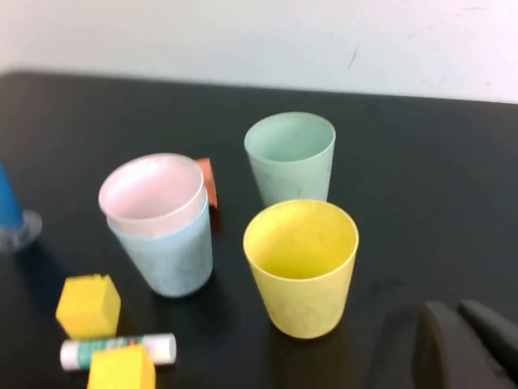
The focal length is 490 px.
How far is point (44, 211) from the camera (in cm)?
51.0
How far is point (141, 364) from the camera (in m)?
0.33
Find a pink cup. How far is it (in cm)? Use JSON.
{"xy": [151, 194], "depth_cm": 39.4}
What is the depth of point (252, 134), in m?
0.43
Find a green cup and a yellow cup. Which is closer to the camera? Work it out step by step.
Green cup: at (288, 145), depth ~ 45.7 cm
Yellow cup: at (299, 242), depth ~ 37.9 cm
Compare the depths: 37.9 < 45.7
Answer: yellow cup
